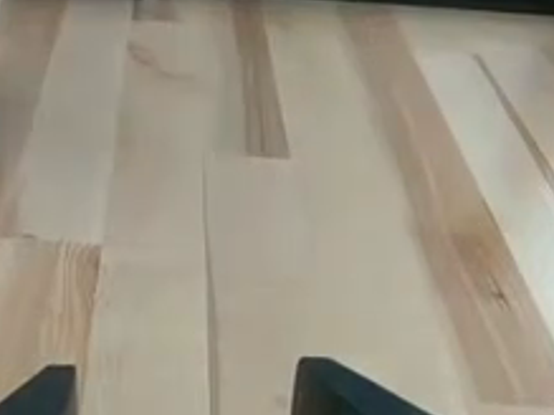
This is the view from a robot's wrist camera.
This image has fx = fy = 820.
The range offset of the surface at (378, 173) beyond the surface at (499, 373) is 10.1cm.
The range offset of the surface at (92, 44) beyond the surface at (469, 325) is 15.6cm.
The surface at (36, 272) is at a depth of 31.6cm.
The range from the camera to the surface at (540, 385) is 31.4cm.
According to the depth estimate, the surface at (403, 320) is 33.2cm from the camera.
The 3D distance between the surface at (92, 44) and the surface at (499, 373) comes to 30.5cm.
